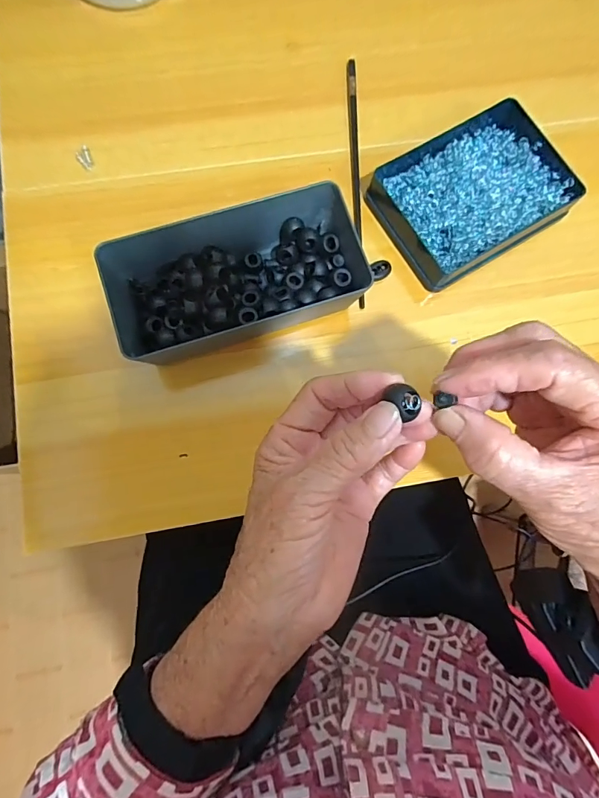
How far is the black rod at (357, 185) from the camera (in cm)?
36.9
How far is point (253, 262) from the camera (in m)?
0.302
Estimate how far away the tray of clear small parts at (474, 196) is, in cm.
35.7
